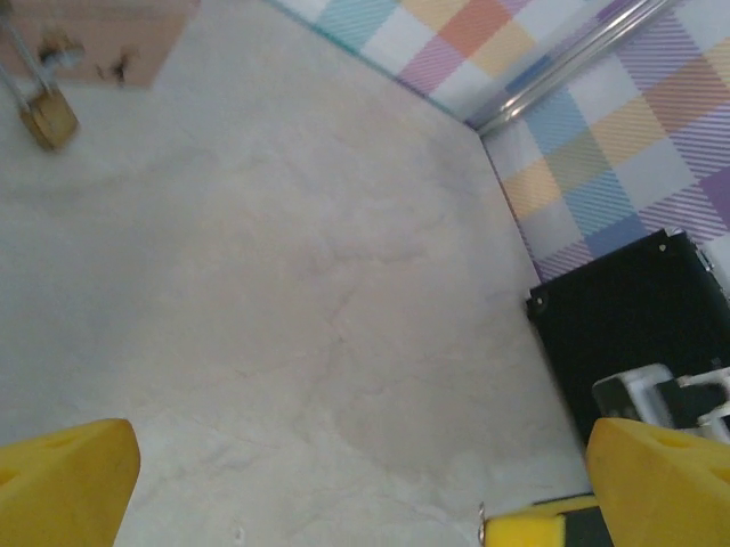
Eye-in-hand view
Query: What is the distance that the fingertips are from the padlock located at (49, 119)?
a. 14.7 centimetres b. 50.9 centimetres c. 27.3 centimetres
Result: c
